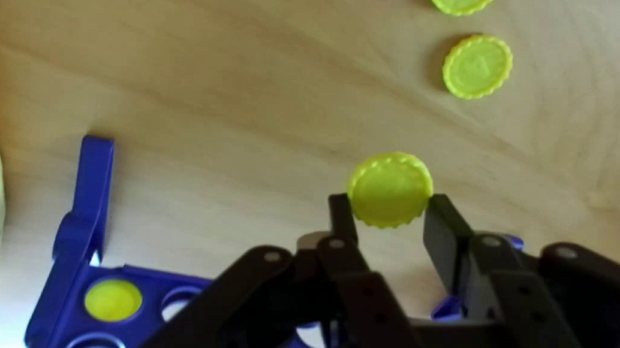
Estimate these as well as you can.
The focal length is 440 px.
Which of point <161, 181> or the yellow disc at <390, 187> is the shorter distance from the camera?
the yellow disc at <390, 187>

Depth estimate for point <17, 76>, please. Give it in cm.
20.7 cm

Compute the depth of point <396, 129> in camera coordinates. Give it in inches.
9.4 in

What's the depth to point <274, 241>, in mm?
292 mm

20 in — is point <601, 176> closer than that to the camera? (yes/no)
yes

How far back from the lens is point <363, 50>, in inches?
8.2 in

